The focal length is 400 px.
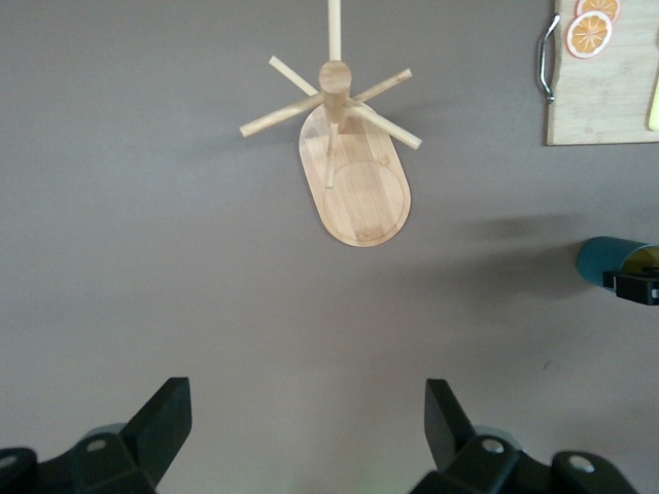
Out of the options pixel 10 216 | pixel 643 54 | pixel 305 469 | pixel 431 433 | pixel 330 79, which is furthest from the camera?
pixel 305 469

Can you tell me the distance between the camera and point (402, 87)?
1.884 feet

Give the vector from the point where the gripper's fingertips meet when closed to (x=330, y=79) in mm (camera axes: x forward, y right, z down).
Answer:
(135, 8, -192)

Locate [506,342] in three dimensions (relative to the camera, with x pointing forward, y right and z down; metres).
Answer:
(0.644, 0.281, 0.147)

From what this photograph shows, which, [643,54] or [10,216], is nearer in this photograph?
[643,54]

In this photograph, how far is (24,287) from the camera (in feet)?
2.066

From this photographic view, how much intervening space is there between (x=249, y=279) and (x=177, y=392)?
49.5cm

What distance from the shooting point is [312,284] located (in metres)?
0.628

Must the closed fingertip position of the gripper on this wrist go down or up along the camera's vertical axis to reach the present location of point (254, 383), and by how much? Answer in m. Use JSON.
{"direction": "down", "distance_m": 0.156}

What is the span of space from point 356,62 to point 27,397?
0.759m

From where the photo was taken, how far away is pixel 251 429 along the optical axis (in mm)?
676

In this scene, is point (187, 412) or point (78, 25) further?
point (78, 25)

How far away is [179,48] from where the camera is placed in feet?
1.854

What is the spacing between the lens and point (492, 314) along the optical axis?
63.6 centimetres

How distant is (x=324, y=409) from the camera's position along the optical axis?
2.191 feet

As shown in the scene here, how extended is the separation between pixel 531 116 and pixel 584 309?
12.41 inches

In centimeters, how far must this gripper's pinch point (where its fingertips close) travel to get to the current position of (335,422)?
55.7

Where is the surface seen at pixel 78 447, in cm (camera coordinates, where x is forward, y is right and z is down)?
(10.5, -6.7, 5.2)

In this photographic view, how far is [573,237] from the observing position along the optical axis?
0.613 m

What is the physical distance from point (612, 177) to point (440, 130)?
272 mm

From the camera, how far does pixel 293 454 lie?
684mm

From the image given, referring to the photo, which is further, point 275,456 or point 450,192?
point 275,456

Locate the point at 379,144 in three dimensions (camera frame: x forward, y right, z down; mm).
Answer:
(579, 68, -155)

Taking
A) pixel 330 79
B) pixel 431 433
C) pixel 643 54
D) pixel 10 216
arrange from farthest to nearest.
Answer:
pixel 10 216, pixel 643 54, pixel 330 79, pixel 431 433

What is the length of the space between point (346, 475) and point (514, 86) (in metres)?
0.684

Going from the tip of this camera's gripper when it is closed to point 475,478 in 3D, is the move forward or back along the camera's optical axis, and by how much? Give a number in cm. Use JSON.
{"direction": "back", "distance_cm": 7.4}

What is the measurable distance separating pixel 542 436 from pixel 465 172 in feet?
1.541
